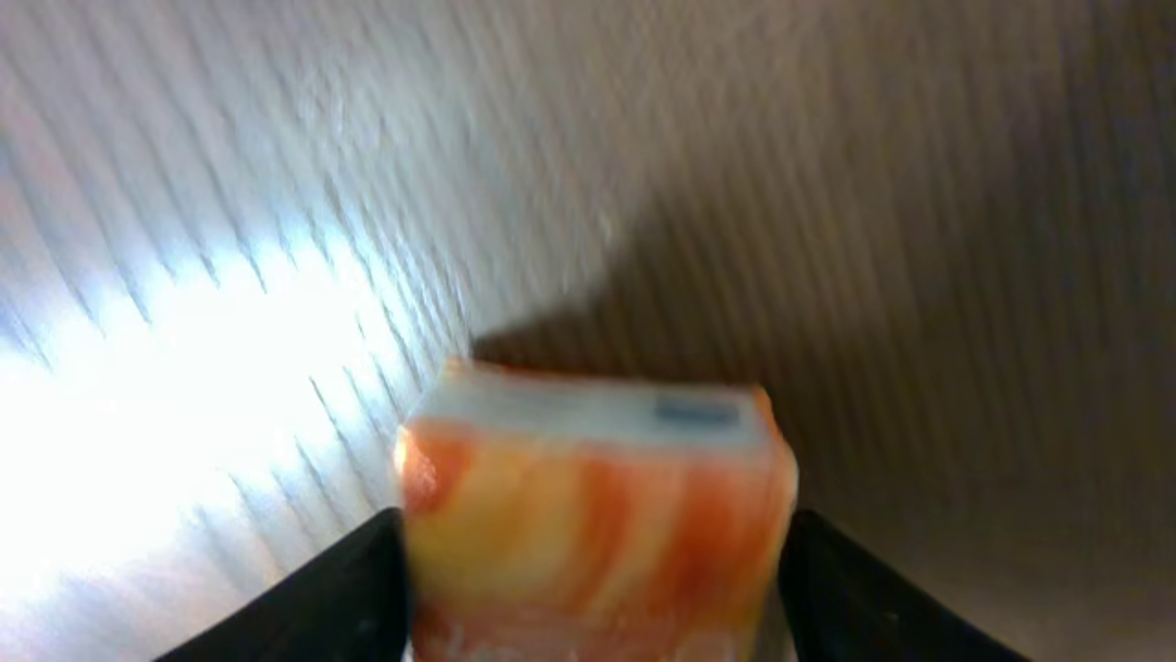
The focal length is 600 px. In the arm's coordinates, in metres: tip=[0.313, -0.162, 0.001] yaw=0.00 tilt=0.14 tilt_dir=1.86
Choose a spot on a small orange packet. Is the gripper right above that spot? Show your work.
Small orange packet: pixel (598, 490)
Going straight down, the gripper lands at: (585, 543)
Offset right in the image ≈ 0.002 m
Offset up in the image ≈ 0.019 m
Image right, in the arm's axes = (cos(yaw), sin(yaw)) = (cos(0.00), sin(0.00)) = (1.000, 0.000)
Image up, in the arm's axes = (-sin(yaw), cos(yaw)) = (0.000, 1.000)
Move = offset right * image right + offset up * image up = 0.002 * (1.000, 0.000) + 0.019 * (0.000, 1.000) = (0.002, 0.019) m
New position = tip + move = (0.313, -0.162) + (0.002, 0.019) = (0.315, -0.143) m
Length of the move = sqrt(0.002^2 + 0.019^2) = 0.019 m
Lined up (within 0.02 m)? 0.019 < 0.02, so yes
